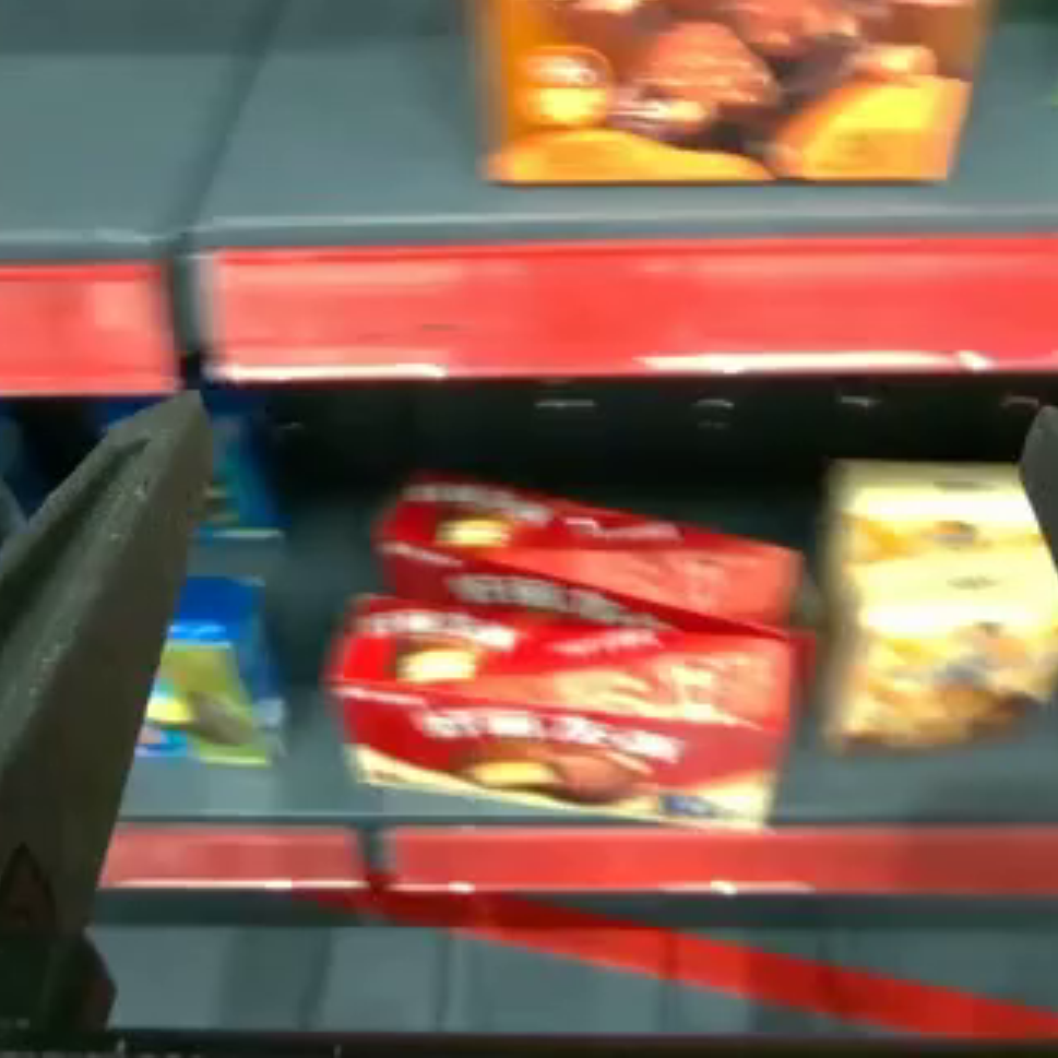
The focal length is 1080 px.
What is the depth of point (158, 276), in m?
0.32
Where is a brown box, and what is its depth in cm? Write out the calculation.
Location: (732, 21)
Edge pixels: (483, 31), (984, 31)
Span in pixels = 984 − 483 = 501 px
True span ≈ 13.9 cm
Depth = focal length × true span ÷ span in pixels = 1080 × 13.9 ÷ 501 = 30.0 cm
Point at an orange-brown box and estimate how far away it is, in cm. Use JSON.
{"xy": [522, 709], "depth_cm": 48.7}
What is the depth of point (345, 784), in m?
0.55
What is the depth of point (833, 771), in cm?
54.0
